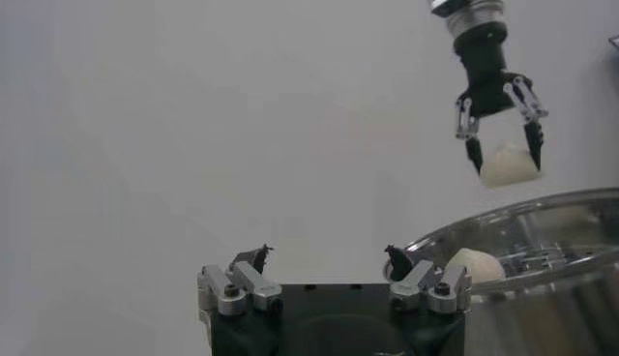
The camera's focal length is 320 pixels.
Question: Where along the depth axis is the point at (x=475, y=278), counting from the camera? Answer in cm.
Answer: 40.5 centimeters

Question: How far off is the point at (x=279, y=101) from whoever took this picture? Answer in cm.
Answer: 71.0 centimeters

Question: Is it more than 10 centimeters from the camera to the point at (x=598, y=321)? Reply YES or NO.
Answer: YES

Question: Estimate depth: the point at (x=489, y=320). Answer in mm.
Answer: 258 millimeters

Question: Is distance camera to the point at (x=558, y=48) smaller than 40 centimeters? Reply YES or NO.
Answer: NO

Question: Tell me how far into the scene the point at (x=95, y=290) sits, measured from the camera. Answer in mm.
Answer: 617 millimeters

